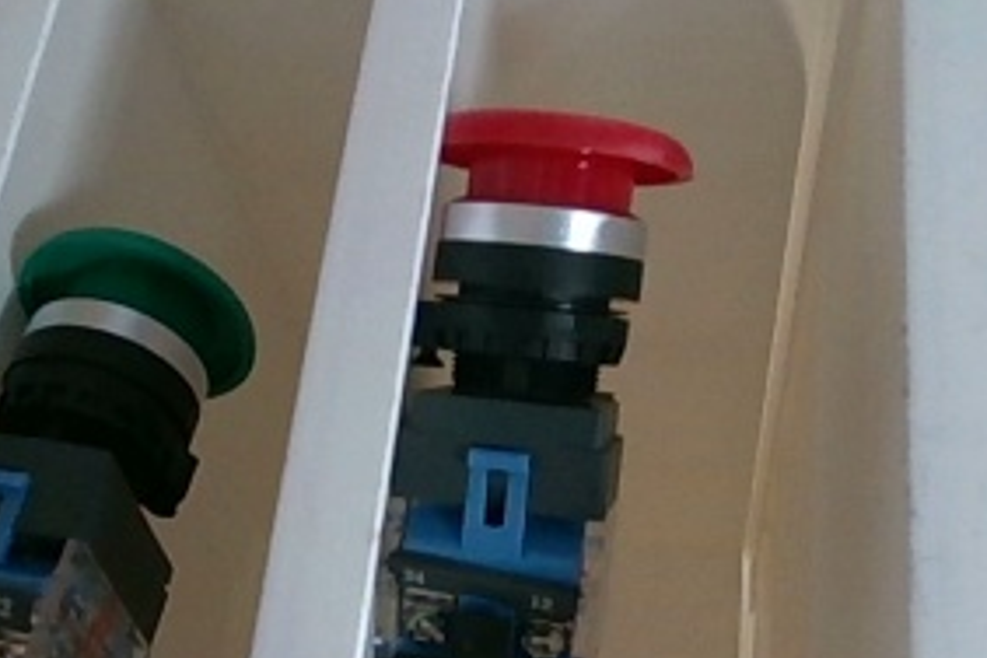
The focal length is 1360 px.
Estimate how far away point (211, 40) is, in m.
0.247
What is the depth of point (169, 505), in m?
0.201
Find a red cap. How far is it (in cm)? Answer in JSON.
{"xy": [551, 159], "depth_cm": 18.0}
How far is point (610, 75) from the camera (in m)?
0.244
